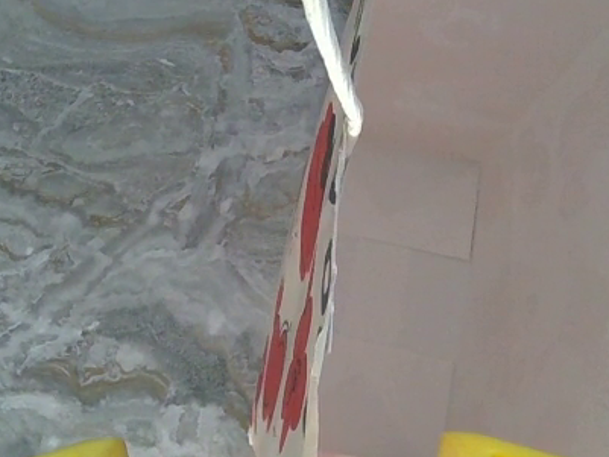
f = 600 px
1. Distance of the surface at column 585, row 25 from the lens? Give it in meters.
0.269m
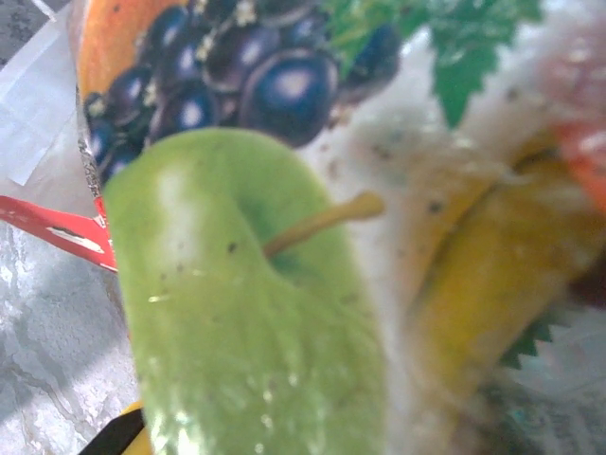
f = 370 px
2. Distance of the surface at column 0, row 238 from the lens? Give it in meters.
0.490m
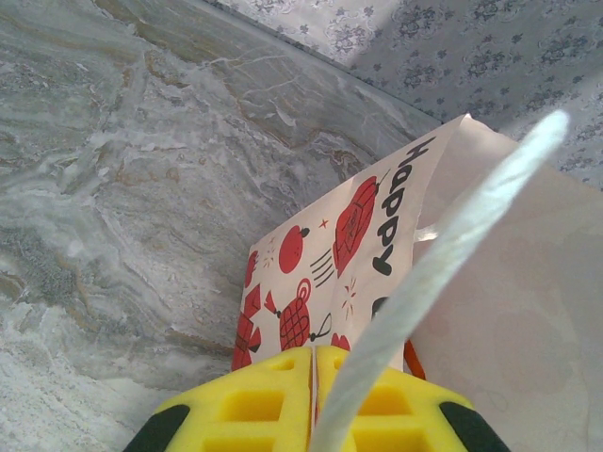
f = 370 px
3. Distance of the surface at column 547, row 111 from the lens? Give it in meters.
0.545m
